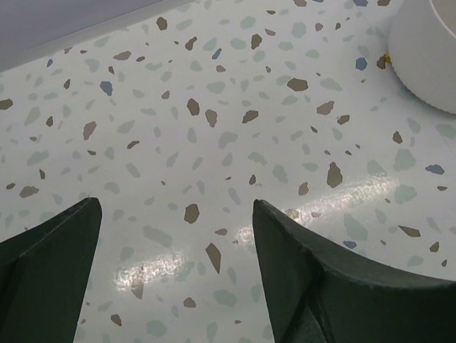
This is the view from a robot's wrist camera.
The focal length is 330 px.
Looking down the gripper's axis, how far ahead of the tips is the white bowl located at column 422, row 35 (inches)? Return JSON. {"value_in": 6.6}
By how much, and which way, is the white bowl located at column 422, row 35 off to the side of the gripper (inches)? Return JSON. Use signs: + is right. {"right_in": 7.8}
